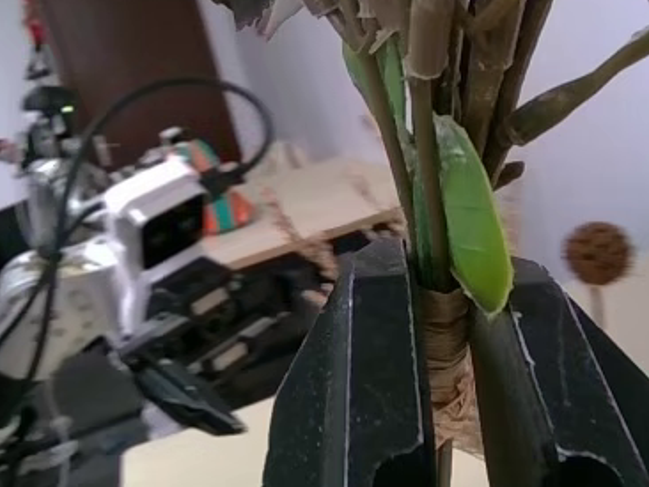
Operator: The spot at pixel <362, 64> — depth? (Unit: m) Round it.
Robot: 0.08 m
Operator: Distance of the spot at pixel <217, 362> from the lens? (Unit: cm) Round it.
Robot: 35 cm
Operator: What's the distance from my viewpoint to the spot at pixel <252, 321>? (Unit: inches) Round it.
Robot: 14 in
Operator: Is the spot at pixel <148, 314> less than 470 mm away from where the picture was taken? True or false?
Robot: true
